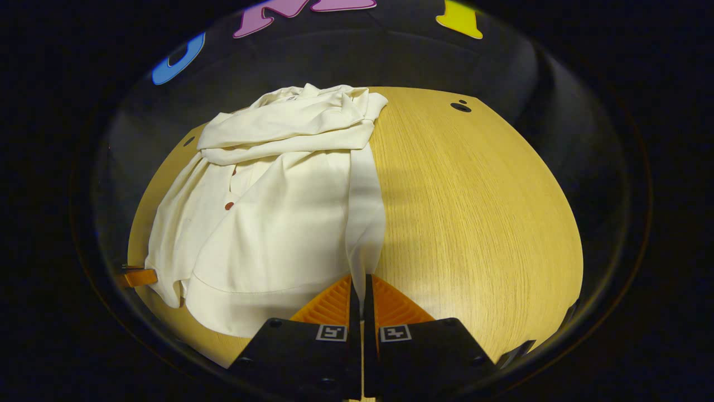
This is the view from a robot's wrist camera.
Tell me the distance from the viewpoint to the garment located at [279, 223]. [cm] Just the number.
17.6
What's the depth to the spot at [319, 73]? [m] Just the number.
0.368
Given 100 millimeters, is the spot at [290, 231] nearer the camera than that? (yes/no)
no
